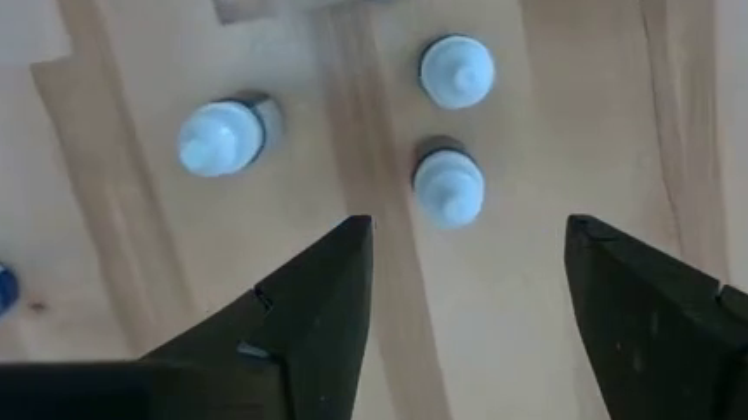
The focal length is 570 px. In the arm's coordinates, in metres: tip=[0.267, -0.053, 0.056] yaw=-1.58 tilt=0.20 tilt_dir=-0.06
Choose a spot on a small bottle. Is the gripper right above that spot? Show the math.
Small bottle: at (231, 129)
Going straight down, the gripper lands at: (469, 210)
Offset right in the image ≈ -0.055 m
Offset up in the image ≈ 0.019 m
Image right, in the arm's axes = (cos(yaw), sin(yaw)) = (cos(-1.58), sin(-1.58)) = (-0.009, -1.000)
Image up, in the arm's axes = (-sin(yaw), cos(yaw)) = (1.000, -0.009)
Move = offset right · image right + offset up · image up = -0.055 · (-0.009, -1.000) + 0.019 · (1.000, -0.009) = (0.019, 0.055) m
Target = tip + move = (0.267, -0.053) + (0.019, 0.055) = (0.286, 0.002) m
Distance to move = √(0.019² + 0.055²) = 0.058 m
Lined up (within 0.02 m)? 0.058 ≥ 0.02, so no
